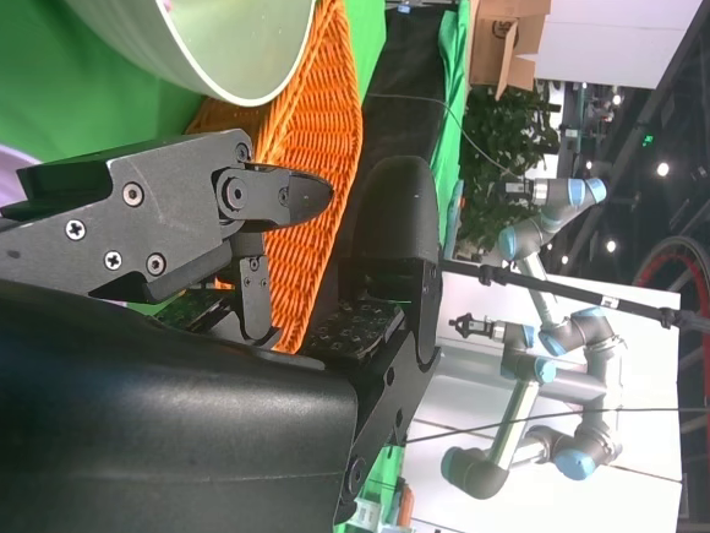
point <120, 343> distance to camera (meters): 0.07
farther object (point <539, 36> | point <240, 319>): point <539, 36>
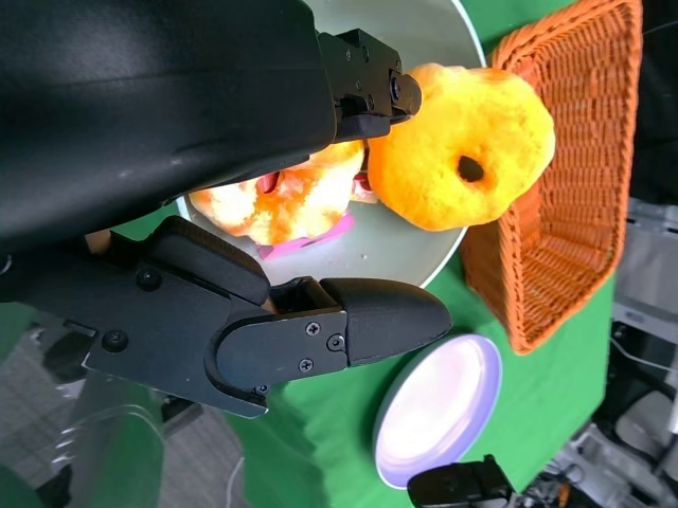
point <449, 286> distance to camera (meters): 0.45
farther object (point <504, 232> | point <569, 123>): point <569, 123>
